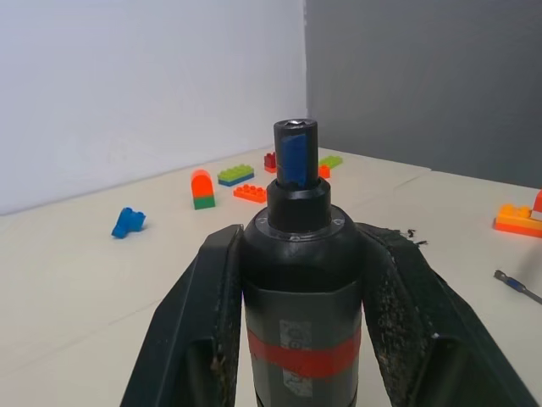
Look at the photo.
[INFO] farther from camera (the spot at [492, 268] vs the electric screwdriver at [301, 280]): The spot at [492, 268].
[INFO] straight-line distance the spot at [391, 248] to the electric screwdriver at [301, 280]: 0.9 inches.
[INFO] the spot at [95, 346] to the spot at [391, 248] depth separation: 7.2 inches.
